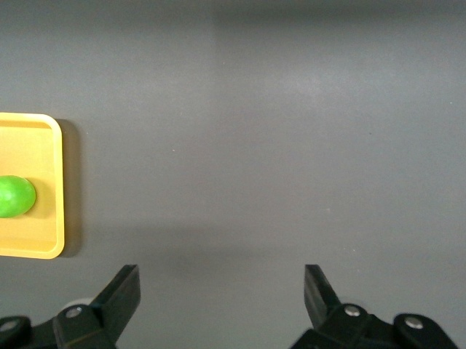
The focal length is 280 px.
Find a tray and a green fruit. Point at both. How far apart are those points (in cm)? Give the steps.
Tray: at (31, 153), depth ≈ 53.0 cm
Green fruit: at (17, 189), depth ≈ 48.6 cm
Difference in the image plane ≈ 6.7 cm
Depth difference = 53.0 - 48.6 = 4.4 cm
Total distance = √(difference in the image plane² + depth difference²) = √(6.7² + 4.4²) = 8.0 cm
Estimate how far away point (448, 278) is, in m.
0.492
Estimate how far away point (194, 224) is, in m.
0.521
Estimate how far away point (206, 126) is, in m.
0.497
